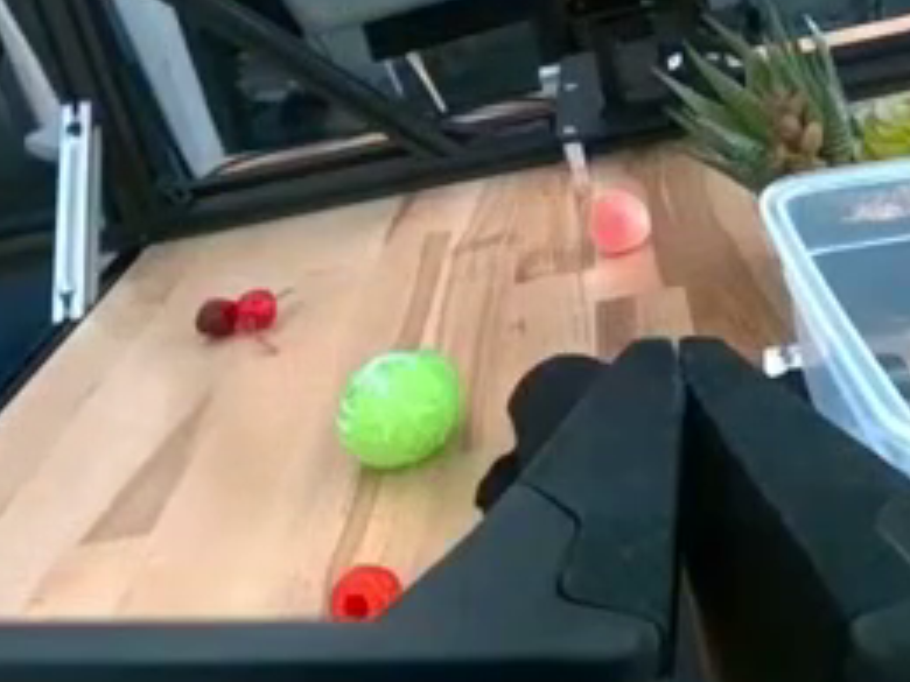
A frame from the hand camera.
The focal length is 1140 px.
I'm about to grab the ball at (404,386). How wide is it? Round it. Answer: Around 5 cm, I'd say.
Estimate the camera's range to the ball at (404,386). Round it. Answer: Roughly 45 cm from the viewpoint.
